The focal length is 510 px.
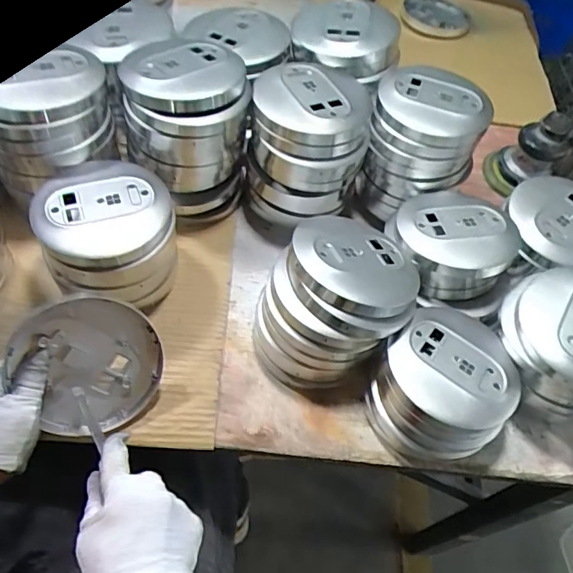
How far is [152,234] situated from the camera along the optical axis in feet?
1.694

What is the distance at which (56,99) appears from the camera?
50.1 centimetres

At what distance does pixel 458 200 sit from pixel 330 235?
200mm

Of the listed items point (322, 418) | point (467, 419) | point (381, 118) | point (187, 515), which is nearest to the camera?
point (187, 515)

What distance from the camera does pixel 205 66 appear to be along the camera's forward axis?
54.6 centimetres

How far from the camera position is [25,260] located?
1.949 ft

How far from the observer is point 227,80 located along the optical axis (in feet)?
1.772

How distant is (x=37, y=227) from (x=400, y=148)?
1.344 ft

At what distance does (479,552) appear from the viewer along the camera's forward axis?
1.109 meters

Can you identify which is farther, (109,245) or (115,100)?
(115,100)

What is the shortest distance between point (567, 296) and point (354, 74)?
1.192 feet

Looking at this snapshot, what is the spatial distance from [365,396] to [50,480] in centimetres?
35.8

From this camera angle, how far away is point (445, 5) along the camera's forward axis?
1.064 meters

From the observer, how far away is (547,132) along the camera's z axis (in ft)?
2.410

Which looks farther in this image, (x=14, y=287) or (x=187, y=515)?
(x=14, y=287)

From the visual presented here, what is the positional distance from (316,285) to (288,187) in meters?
0.163

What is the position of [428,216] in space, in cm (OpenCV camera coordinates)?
(16.2, -8.0, 58.6)

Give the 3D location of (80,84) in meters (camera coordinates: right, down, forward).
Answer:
(-0.206, -0.202, 0.512)

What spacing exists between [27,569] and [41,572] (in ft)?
0.044

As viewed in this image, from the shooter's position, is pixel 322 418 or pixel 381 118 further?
pixel 381 118

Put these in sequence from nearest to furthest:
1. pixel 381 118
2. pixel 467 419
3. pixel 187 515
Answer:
pixel 187 515, pixel 467 419, pixel 381 118

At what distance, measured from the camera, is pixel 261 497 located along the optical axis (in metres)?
1.097

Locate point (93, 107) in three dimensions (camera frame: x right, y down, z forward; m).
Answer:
(-0.204, -0.189, 0.541)
